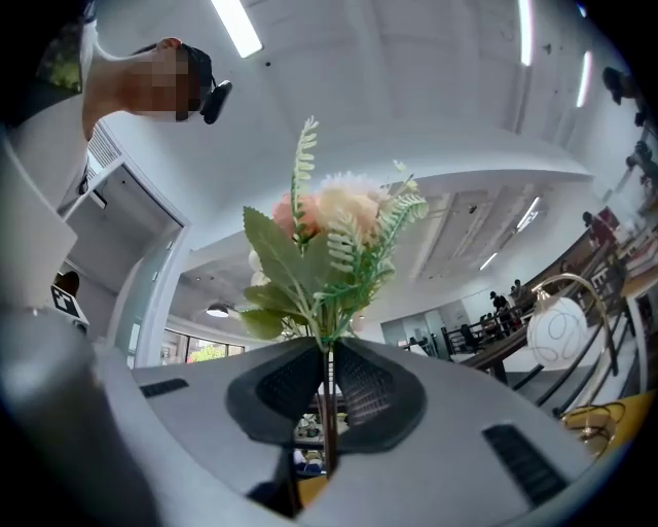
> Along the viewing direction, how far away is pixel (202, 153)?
153 centimetres
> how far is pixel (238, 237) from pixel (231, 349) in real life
554 centimetres
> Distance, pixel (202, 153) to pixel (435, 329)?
722 centimetres
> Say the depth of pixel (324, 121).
159 centimetres
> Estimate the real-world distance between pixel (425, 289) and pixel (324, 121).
580 centimetres
